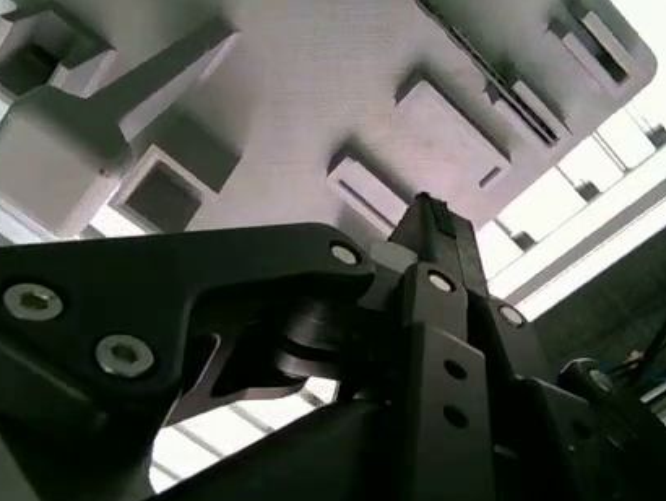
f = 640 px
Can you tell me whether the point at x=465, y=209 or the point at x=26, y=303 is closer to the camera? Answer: point at x=26, y=303
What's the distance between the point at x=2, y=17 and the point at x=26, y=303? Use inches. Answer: 8.5
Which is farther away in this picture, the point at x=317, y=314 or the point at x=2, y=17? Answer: point at x=2, y=17
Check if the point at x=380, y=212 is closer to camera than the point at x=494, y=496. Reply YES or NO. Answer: NO
